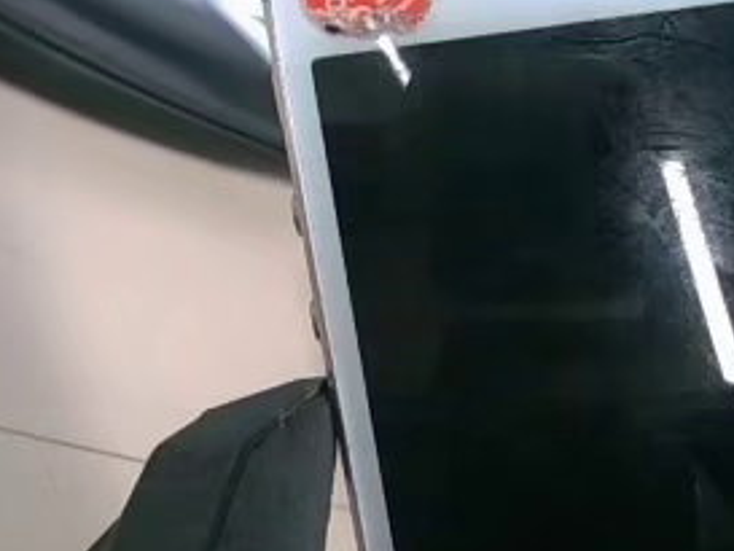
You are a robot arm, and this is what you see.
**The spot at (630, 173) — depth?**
9.8 cm

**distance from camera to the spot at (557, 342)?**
9.7 cm

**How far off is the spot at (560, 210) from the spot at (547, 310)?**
0.9 cm

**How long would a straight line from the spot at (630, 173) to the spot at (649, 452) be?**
2.6 cm

